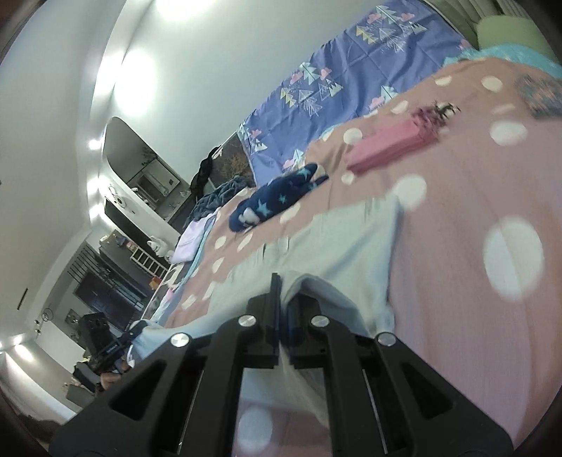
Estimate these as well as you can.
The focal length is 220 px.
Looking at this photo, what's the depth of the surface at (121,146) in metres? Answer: 2.647m
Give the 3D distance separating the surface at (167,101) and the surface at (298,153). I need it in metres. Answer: 1.325m
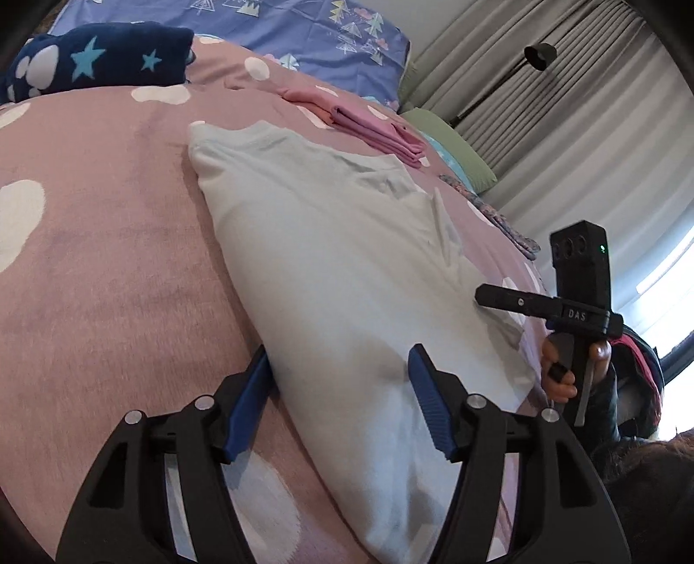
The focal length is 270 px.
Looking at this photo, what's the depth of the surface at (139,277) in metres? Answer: 0.087m
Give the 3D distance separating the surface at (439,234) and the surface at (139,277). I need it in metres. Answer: 0.234m
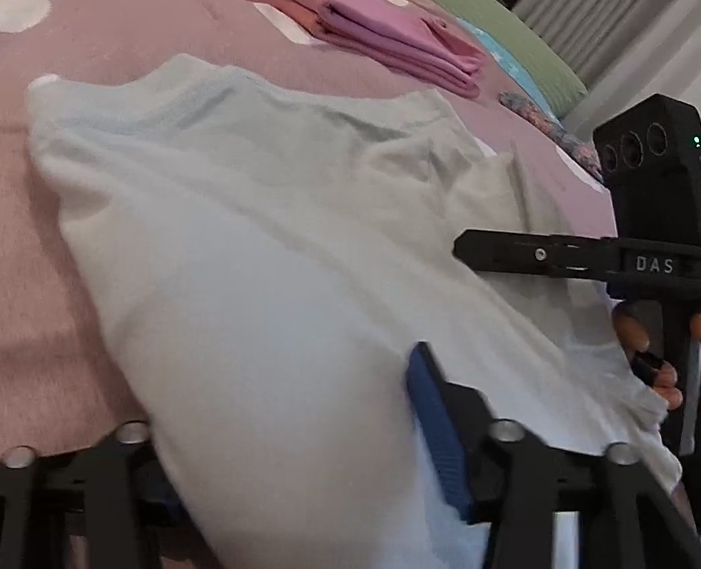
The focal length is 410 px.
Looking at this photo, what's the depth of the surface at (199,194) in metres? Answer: 0.114m
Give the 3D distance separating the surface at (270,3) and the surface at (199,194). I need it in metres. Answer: 0.224m
